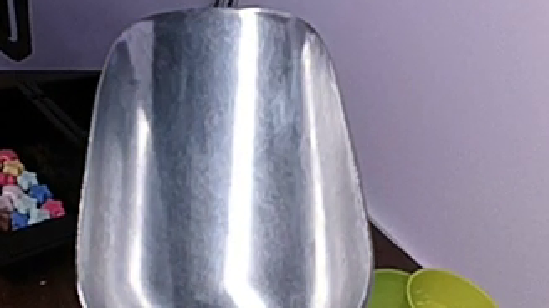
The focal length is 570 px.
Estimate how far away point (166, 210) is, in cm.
12.9
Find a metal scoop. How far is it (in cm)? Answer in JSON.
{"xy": [223, 240], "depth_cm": 12.7}
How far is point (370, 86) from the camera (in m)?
0.715
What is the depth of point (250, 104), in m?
0.146
